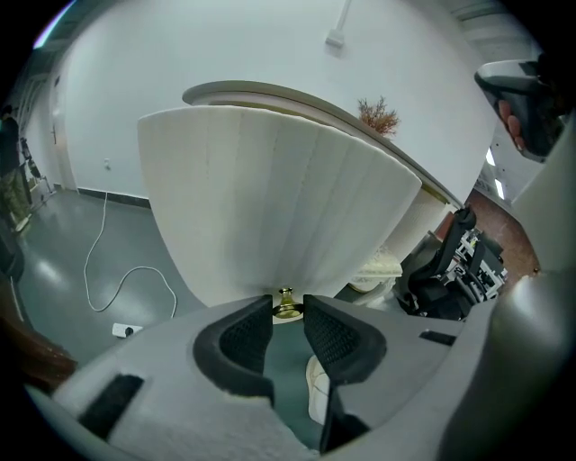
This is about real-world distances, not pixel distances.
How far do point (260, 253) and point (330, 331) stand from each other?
70 millimetres

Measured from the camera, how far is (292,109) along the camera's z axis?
0.16m

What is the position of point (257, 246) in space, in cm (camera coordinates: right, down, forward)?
(-1.9, 1.2, 8.8)

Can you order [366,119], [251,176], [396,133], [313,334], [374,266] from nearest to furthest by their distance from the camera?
[251,176]
[313,334]
[374,266]
[366,119]
[396,133]

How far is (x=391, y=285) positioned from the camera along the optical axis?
0.46 meters

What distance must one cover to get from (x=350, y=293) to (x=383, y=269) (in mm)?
352

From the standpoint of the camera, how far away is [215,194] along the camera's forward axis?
69mm

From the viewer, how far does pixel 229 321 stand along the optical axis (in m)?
0.06

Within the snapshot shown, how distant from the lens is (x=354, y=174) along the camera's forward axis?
73mm

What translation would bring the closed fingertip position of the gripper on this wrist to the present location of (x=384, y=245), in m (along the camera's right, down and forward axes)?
(0.419, 0.022, 0.404)

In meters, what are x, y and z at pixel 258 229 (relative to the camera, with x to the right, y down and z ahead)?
(-0.017, 0.001, 0.082)

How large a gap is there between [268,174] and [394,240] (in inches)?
29.27

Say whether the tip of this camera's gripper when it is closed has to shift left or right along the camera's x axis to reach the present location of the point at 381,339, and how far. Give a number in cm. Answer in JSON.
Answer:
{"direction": "right", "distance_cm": 3.7}

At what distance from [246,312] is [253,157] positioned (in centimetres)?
9.1

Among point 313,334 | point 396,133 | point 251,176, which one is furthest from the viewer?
point 396,133

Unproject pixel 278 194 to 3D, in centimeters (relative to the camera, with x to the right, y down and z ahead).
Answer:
(-0.5, -1.9, 7.2)

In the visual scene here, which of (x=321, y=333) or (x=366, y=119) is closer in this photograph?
(x=321, y=333)

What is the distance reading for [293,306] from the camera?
0.10 metres

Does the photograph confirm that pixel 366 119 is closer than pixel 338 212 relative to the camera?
No

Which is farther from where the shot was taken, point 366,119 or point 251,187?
point 366,119

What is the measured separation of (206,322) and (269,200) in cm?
7.9

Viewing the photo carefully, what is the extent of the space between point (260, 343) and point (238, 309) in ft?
0.11

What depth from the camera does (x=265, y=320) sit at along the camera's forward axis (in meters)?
0.09

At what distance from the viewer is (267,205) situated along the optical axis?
0.245 ft

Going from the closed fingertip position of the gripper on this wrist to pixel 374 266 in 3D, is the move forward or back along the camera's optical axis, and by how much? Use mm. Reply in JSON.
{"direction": "forward", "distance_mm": 293}

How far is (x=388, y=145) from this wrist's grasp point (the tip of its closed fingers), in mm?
333

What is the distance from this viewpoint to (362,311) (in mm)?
72
